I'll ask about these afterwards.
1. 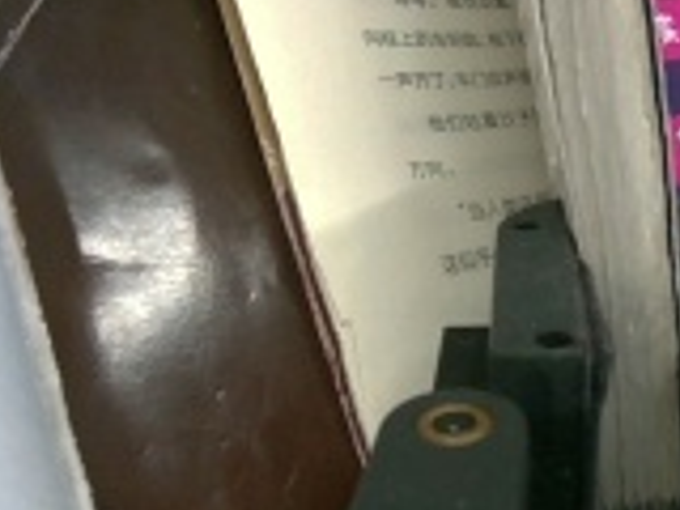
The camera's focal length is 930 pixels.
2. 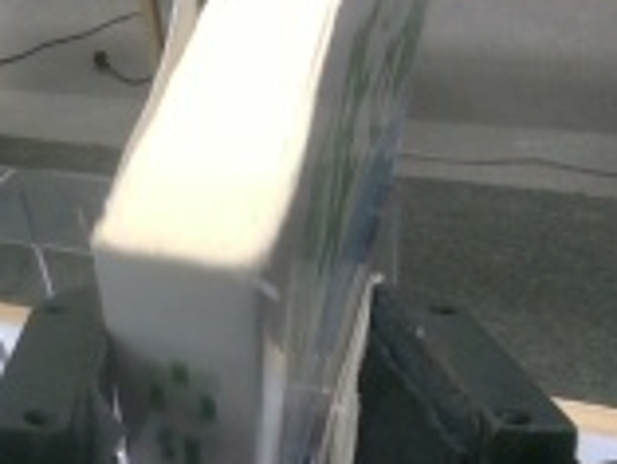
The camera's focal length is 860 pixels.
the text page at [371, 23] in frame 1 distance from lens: 5.4 inches
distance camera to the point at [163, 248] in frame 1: 4.5 inches
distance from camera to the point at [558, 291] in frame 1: 3.4 inches
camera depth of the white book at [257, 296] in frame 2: 2.6 inches
